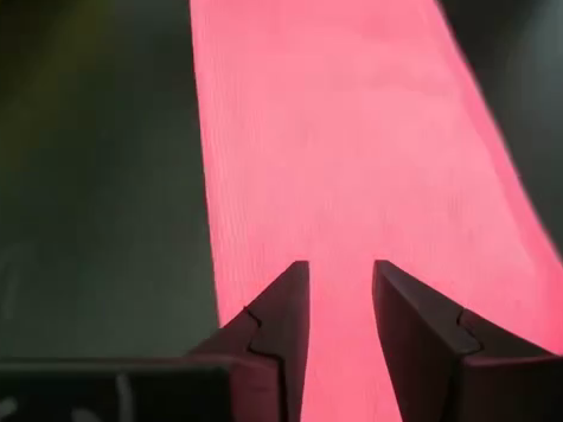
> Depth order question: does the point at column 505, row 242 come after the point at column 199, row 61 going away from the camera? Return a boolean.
false
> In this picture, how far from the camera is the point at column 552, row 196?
Close to 7.3 inches.
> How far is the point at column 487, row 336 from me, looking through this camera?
Depth: 2.4 inches.
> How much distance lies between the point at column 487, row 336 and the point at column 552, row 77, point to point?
roughly 8.9 inches
